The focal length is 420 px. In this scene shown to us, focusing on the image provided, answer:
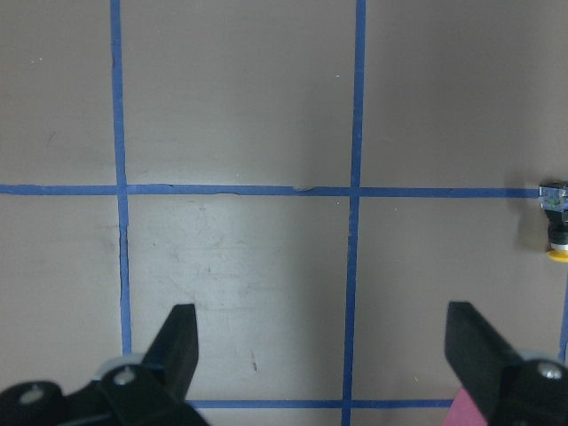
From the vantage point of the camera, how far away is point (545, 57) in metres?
0.412

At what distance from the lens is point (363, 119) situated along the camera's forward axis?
41.7cm

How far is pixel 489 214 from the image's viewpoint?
1.421ft

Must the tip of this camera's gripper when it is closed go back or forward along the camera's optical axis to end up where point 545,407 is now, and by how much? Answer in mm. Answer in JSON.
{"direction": "back", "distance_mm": 75}

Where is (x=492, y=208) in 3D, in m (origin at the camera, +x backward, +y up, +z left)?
(-0.432, 0.004, -0.209)

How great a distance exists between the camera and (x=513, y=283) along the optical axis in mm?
444

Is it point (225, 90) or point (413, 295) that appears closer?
point (225, 90)

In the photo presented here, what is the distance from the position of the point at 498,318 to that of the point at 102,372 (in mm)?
432

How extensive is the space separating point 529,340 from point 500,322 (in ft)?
0.132

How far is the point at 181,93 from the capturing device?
409 mm

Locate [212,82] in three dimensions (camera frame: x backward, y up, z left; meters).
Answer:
(-0.408, 0.126, 0.077)

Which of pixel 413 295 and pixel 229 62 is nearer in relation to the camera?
pixel 229 62

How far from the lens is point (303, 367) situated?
452 millimetres

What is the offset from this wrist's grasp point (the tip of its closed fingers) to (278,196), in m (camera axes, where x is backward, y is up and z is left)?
(-0.266, 0.054, 0.025)

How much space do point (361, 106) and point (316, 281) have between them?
0.187 m

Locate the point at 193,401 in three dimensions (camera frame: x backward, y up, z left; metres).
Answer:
(-0.455, -0.209, 0.107)

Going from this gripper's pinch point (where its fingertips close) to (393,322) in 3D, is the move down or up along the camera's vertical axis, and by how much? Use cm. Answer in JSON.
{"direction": "down", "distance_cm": 8.1}

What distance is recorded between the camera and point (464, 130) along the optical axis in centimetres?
42.0

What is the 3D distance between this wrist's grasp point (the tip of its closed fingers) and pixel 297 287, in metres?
0.284

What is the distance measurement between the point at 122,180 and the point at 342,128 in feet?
0.749

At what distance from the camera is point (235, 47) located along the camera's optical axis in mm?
404

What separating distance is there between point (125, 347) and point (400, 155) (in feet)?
1.159

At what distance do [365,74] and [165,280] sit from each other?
29.3cm

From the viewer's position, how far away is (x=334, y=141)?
419mm

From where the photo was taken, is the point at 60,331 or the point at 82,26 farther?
the point at 60,331
